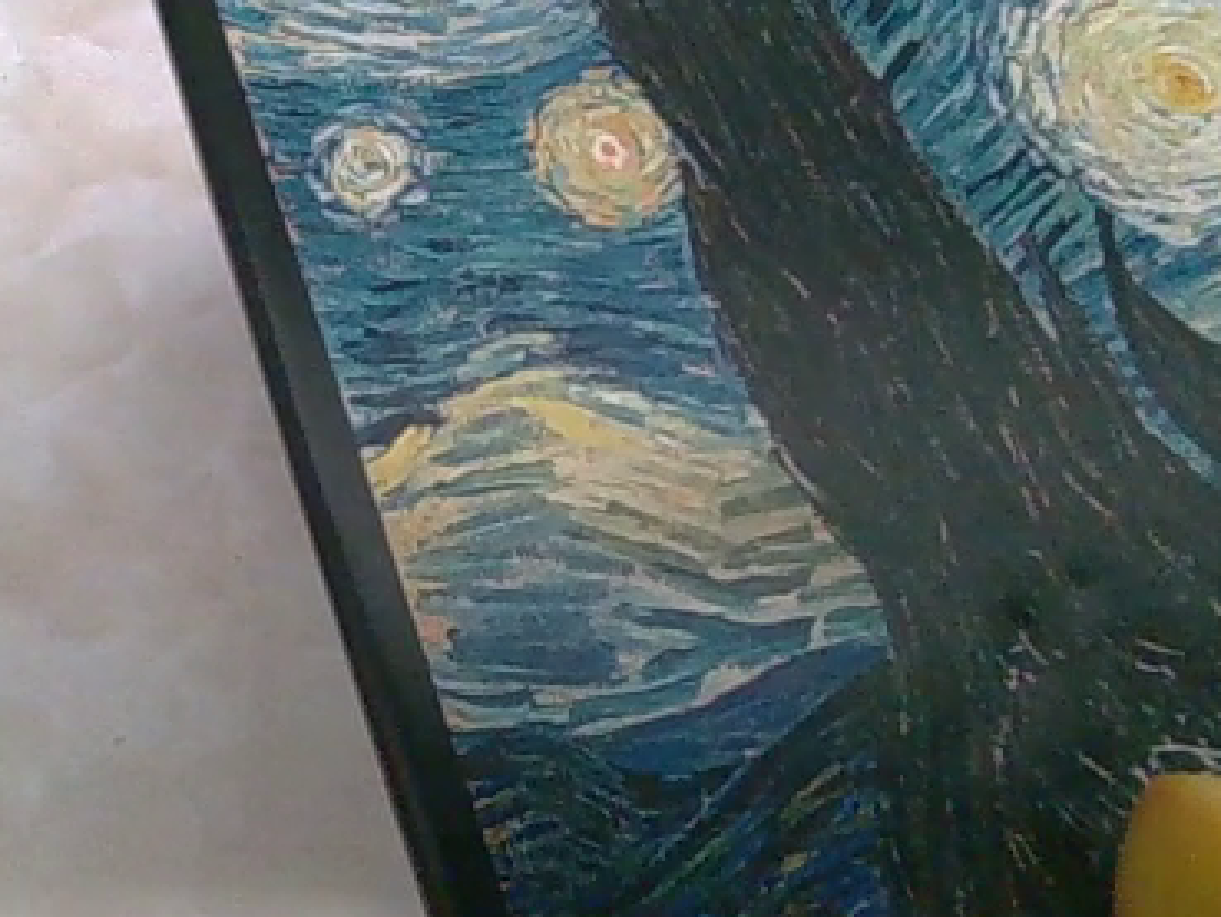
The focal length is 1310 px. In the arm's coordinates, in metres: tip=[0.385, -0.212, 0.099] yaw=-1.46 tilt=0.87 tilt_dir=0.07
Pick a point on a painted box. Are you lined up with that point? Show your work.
Painted box: pixel (848, 220)
Spot straight below the gripper: (471, 838)
Offset right in the picture ~ 0.033 m
Offset up in the picture ~ 0.052 m
Picture right, in the arm's axes = (cos(yaw), sin(yaw)) = (cos(-1.46), sin(-1.46)) = (0.111, -0.994)
Picture up, in the arm's axes = (-sin(yaw), cos(yaw)) = (0.994, 0.111)
Move = offset right * picture right + offset up * picture up = 0.033 * (0.111, -0.994) + 0.052 * (0.994, 0.111) = (0.055, -0.027) m
Goal = tip + move = (0.385, -0.212) + (0.055, -0.027) = (0.440, -0.239) m
Length of the move = sqrt(0.055**2 + (-0.027)**2) = 0.061 m
Lined up (within 0.02 m)? 0.061 >= 0.02, so no
